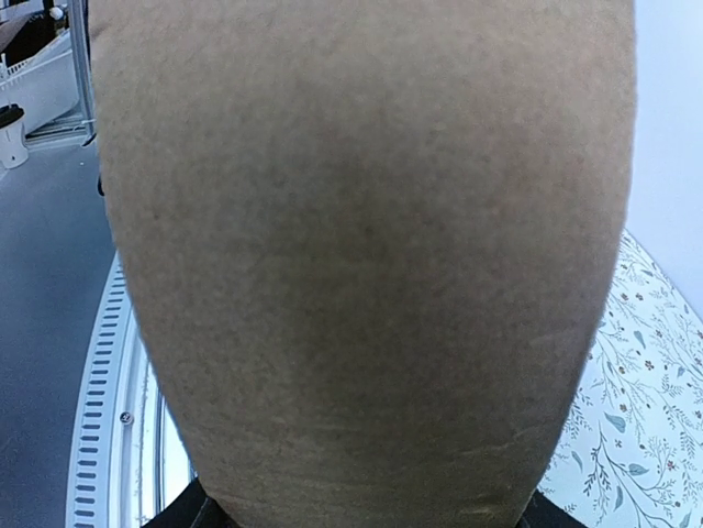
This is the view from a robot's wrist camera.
Q: Is pixel 176,292 more remote from the camera than pixel 660,239?
A: Nope.
Q: Pick the nearer of pixel 645,323 and pixel 627,505.
A: Pixel 627,505.
Q: pixel 84,494 vs pixel 47,114, which is further away
A: Pixel 47,114.
Q: Using depth, how far is pixel 47,114 from pixel 627,505?
A: 120.7cm.
Q: what is distance between pixel 84,494 and pixel 645,323
A: 68.7cm.
Q: Say the depth of pixel 636,348.
A: 39.2cm.
Q: how far between pixel 176,292 and pixel 636,348
A: 54.2cm.
